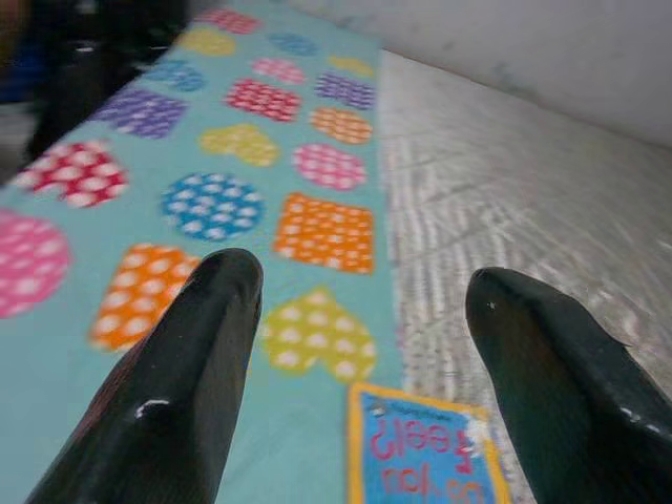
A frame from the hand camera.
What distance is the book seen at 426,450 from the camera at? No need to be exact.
39 centimeters

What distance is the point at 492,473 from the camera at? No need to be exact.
40 centimeters

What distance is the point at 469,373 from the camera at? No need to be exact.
48 centimeters

